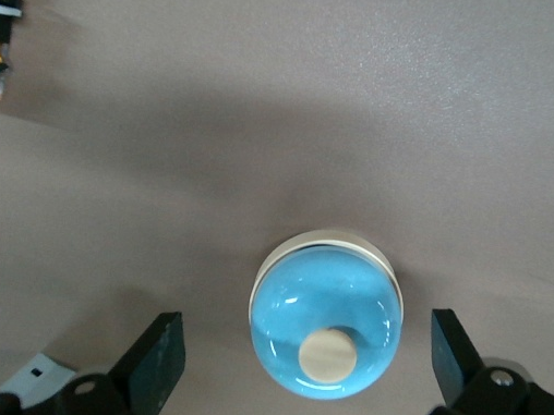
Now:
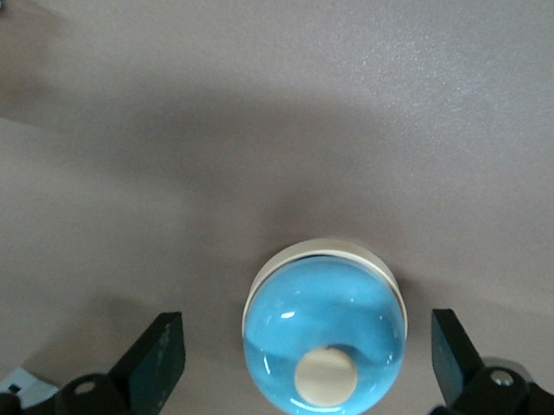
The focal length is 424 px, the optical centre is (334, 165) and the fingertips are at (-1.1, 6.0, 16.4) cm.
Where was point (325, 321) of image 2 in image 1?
[327, 306]
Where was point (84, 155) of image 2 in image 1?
[99, 153]
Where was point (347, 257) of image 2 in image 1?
[347, 247]
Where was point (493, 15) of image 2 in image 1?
[481, 19]
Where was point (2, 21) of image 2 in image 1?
[22, 28]
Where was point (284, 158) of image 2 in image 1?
[286, 154]
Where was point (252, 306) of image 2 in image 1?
[258, 293]
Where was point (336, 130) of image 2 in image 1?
[335, 128]
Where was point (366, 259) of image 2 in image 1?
[365, 249]
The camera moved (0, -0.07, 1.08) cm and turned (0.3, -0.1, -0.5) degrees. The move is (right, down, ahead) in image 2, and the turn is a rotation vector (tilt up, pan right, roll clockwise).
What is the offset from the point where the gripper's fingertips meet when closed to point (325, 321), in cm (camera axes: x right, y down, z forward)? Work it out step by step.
In image 1: (327, 306)
Lens distortion: small
Without the rotation = (327, 306) rotated by (-0.3, 0.1, 0.5) degrees = (326, 308)
Disparity in y = 308 - 321 = -13 px
Pixels from centre = 308 - 165 = 143 px
Depth = (focal length × move down - pixels from centre × move ahead) / disparity = (424 × (-0.07) - 143 × 1.08) / (-13) = (-29.68 - 154.44) / (-13) = -184.12 / (-13) = 14.2 cm
Right of the camera = (x - centre x) × depth / focal length = (325 - 334) × 14.2 / 424 = -0.3 cm
Down from the camera = (y - centre y) × depth / focal length = (321 - 165) × 14.2 / 424 = 5.2 cm
From the fingertips = (right, down, depth) - fingertips = (-0.3, 5.2, 14.2) - (-1.1, 6.0, 16.4) = (0.8, -0.8, -2.2) cm
Between the fingers? yes
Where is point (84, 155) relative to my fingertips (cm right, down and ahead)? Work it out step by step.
In image 1: (99, 153)
Lens distortion: small
Without the rotation = (99, 153) rotated by (-0.3, 0.1, 0.5) degrees = (100, 153)
Disparity in x = 100 - 84 = 16 px
Pixels from centre = 100 - 334 = -234 px
Depth = (focal length × move right - pixels from centre × move ahead) / disparity = (424 × 0 - (-234) × 1.08) / 16 = (0 - (-252.72)) / 16 = 252.72 / 16 = 15.8 cm
Right of the camera = (x - centre x) × depth / focal length = (84 - 334) × 15.8 / 424 = -9.3 cm
Down from the camera = (y - centre y) × depth / focal length = (155 - 165) × 15.8 / 424 = -0.4 cm
From the fingertips = (right, down, depth) - fingertips = (-9.3, -0.4, 15.8) - (-1.1, 6.0, 16.4) = (-8.2, -6.4, -0.6) cm
Between the fingers? no
